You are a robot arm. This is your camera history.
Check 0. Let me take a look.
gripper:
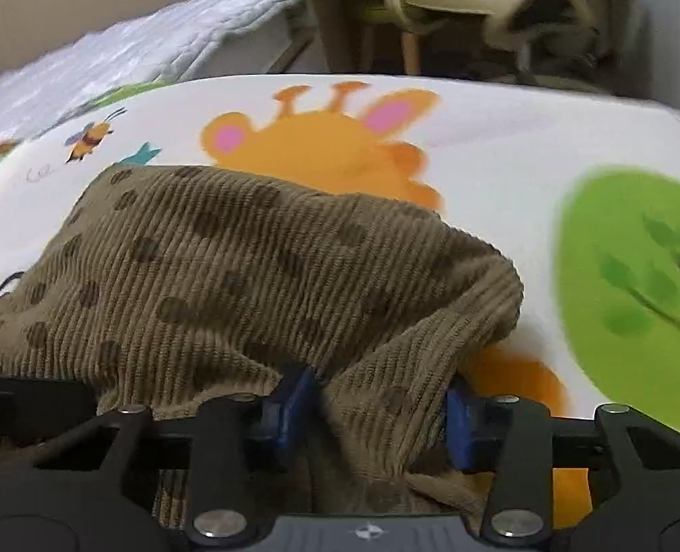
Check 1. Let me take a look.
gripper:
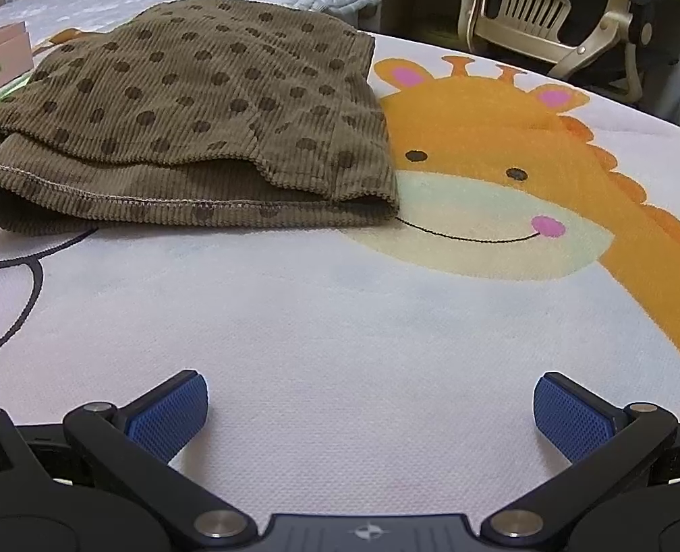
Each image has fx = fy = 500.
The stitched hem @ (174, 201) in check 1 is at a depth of twenty-three centimetres.
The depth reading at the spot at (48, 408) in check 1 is sixteen centimetres.
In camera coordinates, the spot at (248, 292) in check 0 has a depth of thirteen centimetres.
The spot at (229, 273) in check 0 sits thirteen centimetres from the camera.
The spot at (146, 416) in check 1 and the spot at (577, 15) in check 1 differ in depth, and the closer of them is the spot at (146, 416) in check 1.
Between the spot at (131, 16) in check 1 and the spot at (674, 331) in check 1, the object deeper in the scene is the spot at (131, 16) in check 1.
